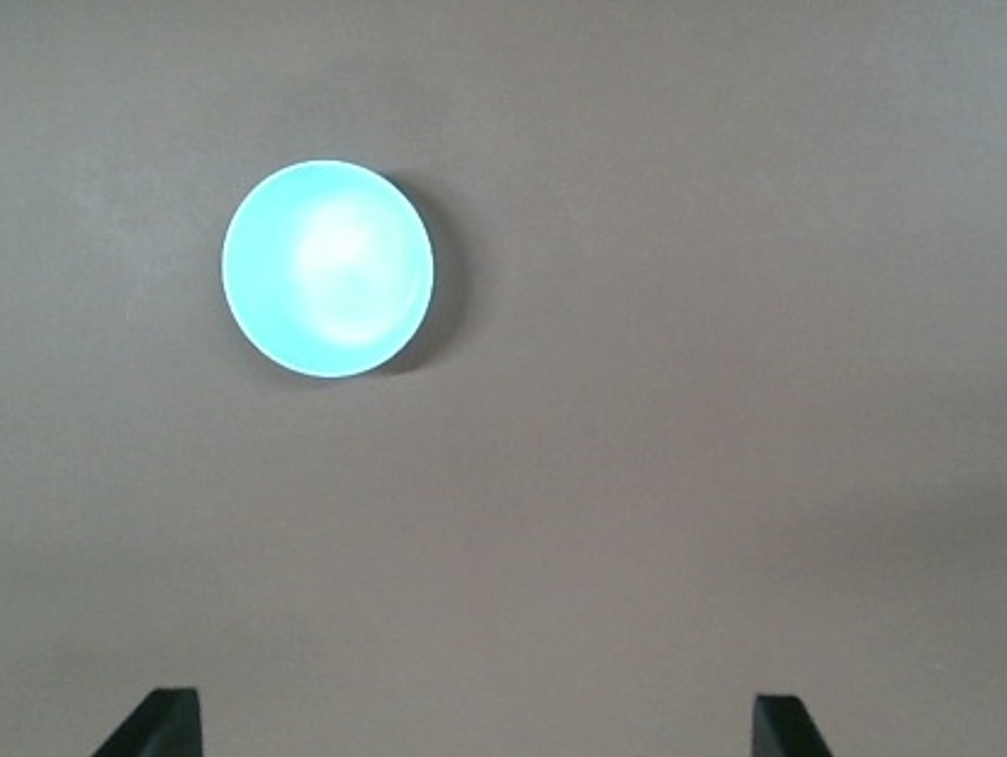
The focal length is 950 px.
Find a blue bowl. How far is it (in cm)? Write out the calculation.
Pixel: (327, 268)
Edge pixels: (251, 191), (405, 346)
Span in the image = √((405 − 251)² + (346 − 191)²) = 218 px
Real span ≈ 12.4 cm
Distance from the camera = focal length × real span ÷ span in the image = 950 × 12.4 ÷ 218 = 54.0 cm
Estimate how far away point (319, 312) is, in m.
0.565
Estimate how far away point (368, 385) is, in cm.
57.6
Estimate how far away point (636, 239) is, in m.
0.555
